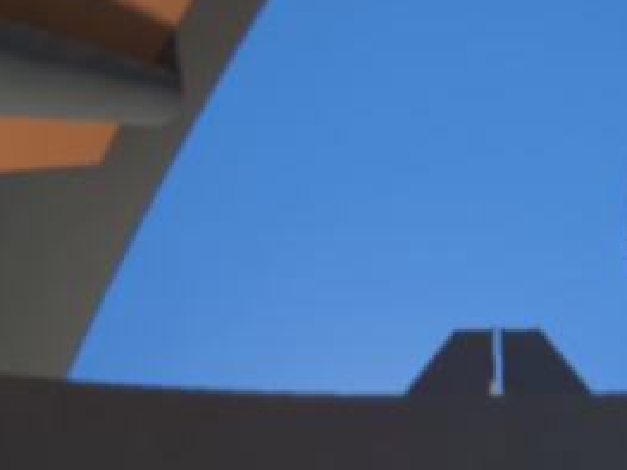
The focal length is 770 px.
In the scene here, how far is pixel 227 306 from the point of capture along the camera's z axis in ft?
1.001

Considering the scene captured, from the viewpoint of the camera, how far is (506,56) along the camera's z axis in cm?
28.1

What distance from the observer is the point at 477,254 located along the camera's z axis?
0.291 m

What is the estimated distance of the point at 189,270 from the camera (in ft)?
1.002

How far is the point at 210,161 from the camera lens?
299 mm

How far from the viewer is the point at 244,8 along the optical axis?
1.125m

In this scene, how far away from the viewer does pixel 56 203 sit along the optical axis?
3.922ft

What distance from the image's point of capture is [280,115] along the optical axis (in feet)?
0.964
